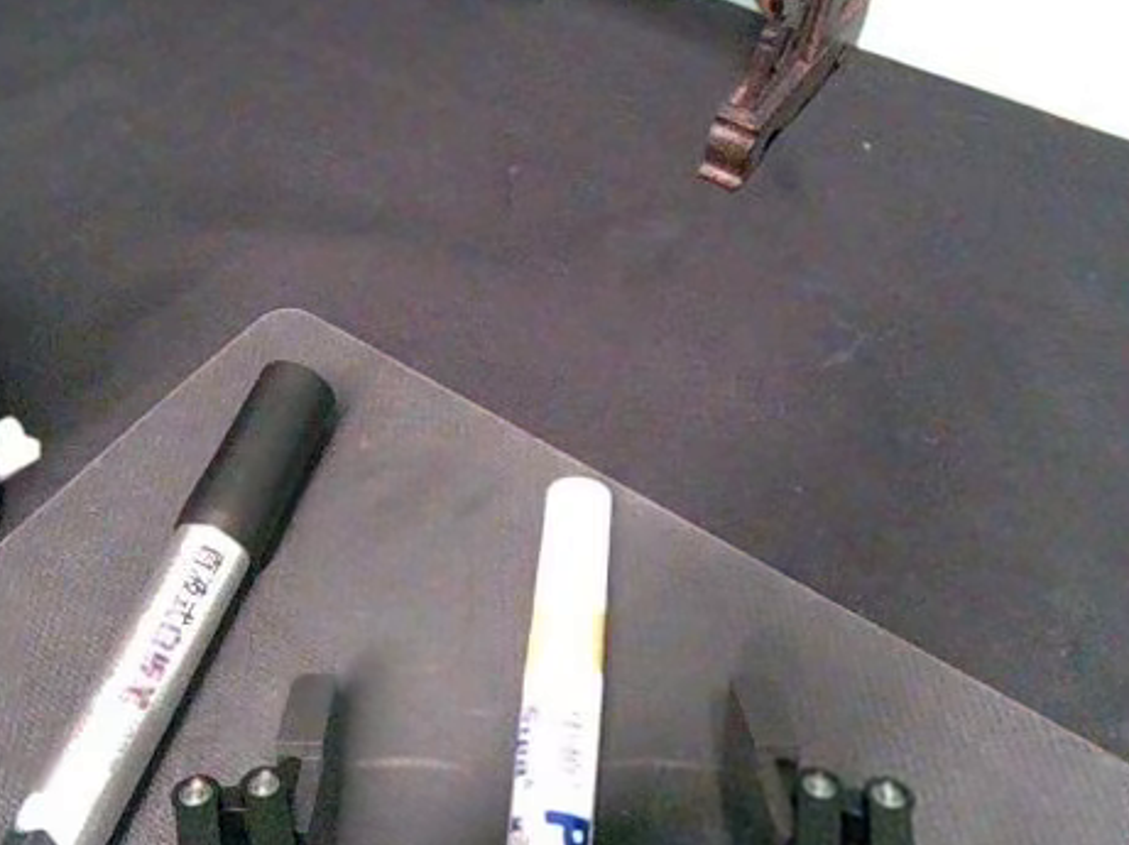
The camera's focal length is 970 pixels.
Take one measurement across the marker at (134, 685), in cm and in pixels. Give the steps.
Physical size: about 1.4 cm
Edge pixels: (108, 671), (174, 707)
Apparent size = sqrt((174 - 108)^2 + (707 - 671)^2) = 75 px
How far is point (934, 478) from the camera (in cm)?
22.7
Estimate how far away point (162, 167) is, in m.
0.30
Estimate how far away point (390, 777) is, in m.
0.18
